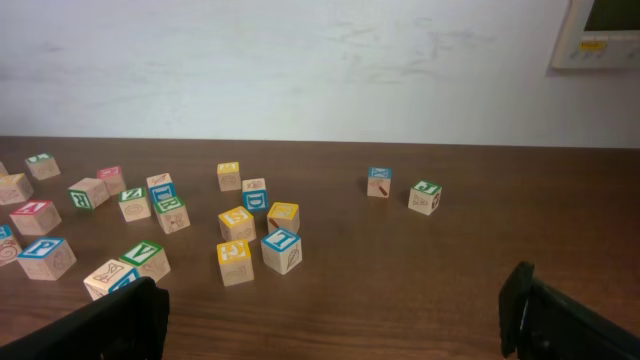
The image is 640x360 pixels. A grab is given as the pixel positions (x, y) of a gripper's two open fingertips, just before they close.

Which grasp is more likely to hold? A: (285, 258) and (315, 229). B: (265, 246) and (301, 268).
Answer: B

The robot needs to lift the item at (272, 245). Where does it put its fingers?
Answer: [[269, 276], [302, 243]]

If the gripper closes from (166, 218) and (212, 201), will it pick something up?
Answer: No

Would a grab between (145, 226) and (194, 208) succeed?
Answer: Yes

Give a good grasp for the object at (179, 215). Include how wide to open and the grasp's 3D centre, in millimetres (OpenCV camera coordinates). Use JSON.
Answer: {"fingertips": [[152, 225], [195, 219]], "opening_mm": 50, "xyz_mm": [-176, 54, 398]}

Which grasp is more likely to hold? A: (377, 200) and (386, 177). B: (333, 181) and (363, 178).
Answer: A

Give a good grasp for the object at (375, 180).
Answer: [[363, 189], [393, 186]]

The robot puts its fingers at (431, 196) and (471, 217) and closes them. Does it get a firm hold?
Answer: No

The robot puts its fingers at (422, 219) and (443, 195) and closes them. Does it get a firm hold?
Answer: Yes

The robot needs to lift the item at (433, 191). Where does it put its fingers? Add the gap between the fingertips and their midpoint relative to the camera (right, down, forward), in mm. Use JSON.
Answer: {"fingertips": [[406, 194], [445, 213]], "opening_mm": 60, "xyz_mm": [142, 32, 427]}

